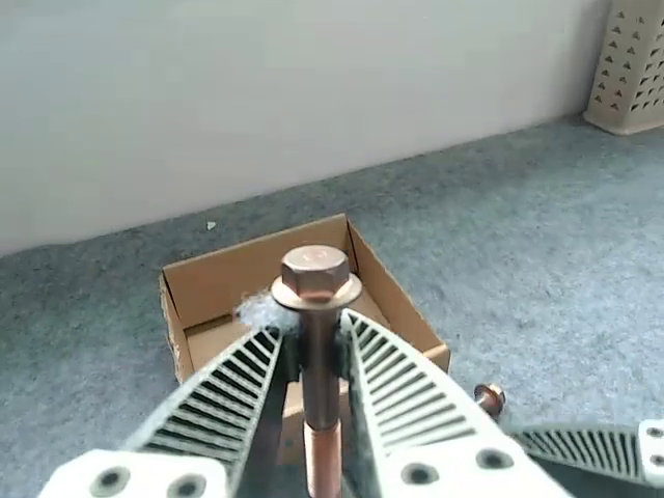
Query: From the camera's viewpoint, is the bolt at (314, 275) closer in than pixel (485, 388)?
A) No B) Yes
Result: B
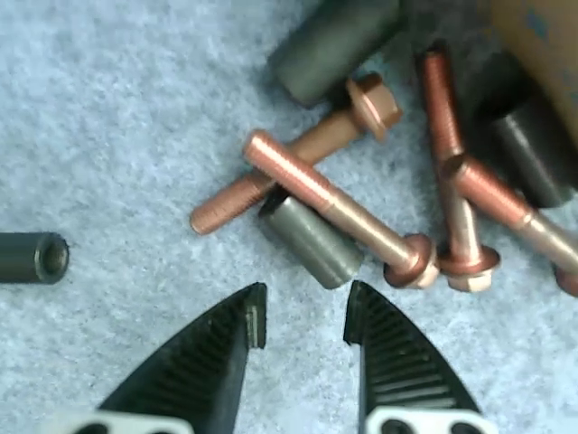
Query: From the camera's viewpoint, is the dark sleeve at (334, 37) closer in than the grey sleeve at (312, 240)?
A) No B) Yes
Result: B
